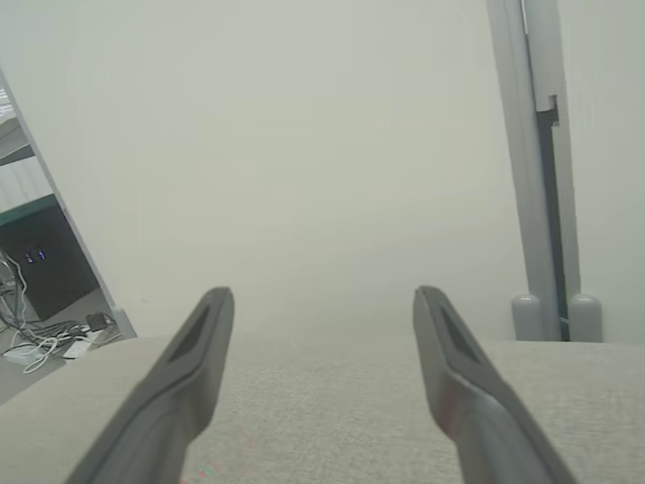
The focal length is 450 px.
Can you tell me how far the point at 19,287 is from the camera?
1995 millimetres

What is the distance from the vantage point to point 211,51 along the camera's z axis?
730 millimetres

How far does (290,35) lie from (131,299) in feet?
2.58

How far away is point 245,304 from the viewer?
928mm

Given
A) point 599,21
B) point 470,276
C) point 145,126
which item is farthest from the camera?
point 145,126

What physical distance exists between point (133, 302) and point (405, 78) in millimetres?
877

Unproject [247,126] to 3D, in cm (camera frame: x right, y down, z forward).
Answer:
(-12.8, -19.5, 75.6)

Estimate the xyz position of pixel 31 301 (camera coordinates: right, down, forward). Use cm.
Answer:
(-136.2, 27.6, 202.1)

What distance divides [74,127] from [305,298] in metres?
0.62

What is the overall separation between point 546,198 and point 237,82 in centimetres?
49.9

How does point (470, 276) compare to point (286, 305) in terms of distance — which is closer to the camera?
point (470, 276)

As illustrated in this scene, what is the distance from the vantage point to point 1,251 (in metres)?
1.92

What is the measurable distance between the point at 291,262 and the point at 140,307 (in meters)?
0.52

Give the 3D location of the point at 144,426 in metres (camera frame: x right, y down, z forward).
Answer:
(-0.028, 0.028, 0.067)

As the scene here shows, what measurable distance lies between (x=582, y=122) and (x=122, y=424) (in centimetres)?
59.8

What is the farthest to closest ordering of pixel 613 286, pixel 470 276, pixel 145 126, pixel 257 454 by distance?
pixel 145 126
pixel 470 276
pixel 613 286
pixel 257 454

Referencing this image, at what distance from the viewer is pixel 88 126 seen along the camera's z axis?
939 millimetres

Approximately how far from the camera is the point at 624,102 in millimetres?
504

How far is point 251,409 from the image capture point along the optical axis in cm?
34.7

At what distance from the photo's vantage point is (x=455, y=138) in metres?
0.61

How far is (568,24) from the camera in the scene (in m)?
0.50

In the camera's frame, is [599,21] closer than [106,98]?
Yes

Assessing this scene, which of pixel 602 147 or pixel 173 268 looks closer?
pixel 602 147
